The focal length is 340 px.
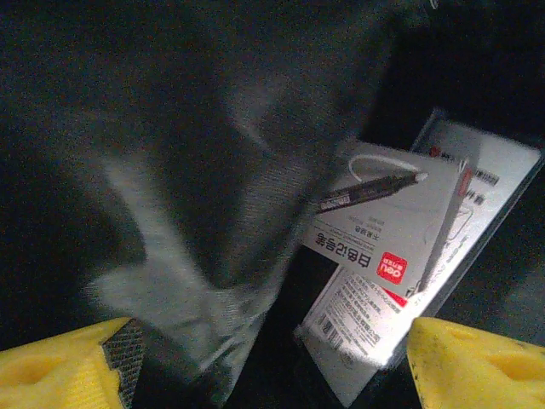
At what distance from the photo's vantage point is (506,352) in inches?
2.76

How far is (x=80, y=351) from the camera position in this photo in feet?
0.23

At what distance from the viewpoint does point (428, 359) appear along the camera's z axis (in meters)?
0.08

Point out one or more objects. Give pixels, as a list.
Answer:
- dark pen (370, 189)
- white printed stationery packet (366, 273)
